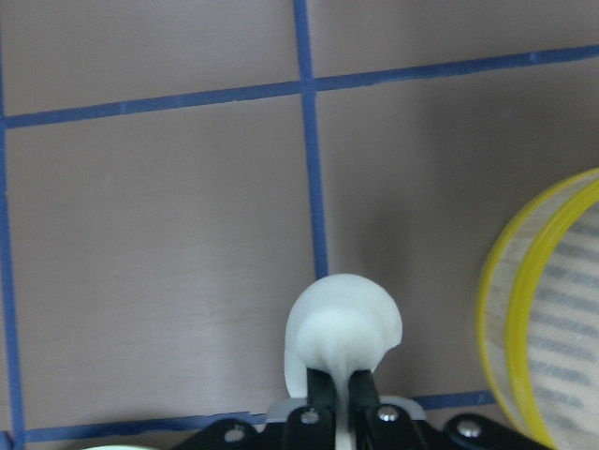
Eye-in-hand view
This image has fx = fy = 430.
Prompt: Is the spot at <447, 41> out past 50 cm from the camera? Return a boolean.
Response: false

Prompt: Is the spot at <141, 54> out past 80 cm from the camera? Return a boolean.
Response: false

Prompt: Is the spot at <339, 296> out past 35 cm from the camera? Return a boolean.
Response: false

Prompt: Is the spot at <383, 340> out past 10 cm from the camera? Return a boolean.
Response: true

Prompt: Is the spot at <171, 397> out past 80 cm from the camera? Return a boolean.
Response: false

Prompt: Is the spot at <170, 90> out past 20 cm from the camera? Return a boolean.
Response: true

